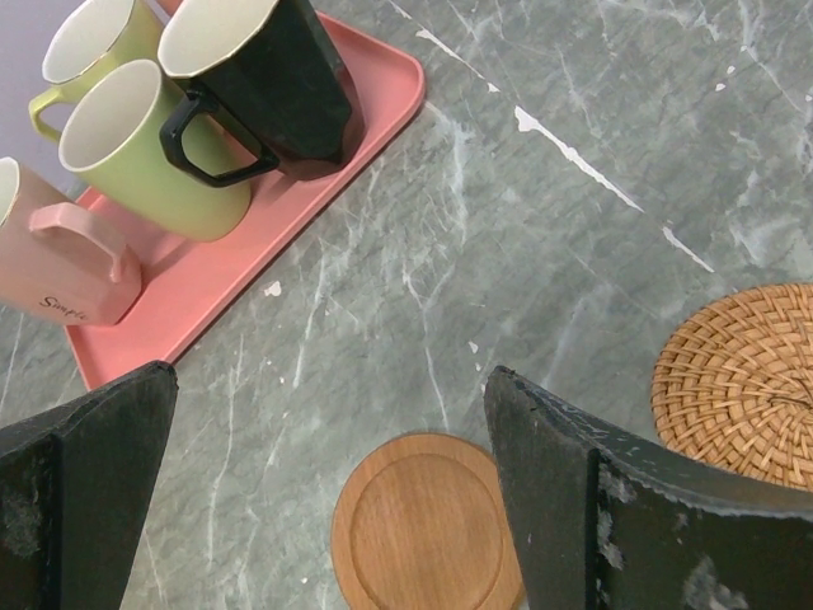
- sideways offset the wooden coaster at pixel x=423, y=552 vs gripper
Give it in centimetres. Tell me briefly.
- Should be 3.8 centimeters right.
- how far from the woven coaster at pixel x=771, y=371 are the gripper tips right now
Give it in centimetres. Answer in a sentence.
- That's about 17.2 centimeters.
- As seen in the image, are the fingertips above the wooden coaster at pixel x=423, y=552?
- Yes.
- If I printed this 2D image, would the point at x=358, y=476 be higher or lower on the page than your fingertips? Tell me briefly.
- The point at x=358, y=476 is lower in the 2D image.
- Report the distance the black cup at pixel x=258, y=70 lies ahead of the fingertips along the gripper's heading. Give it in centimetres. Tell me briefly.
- Roughly 18.5 centimeters.
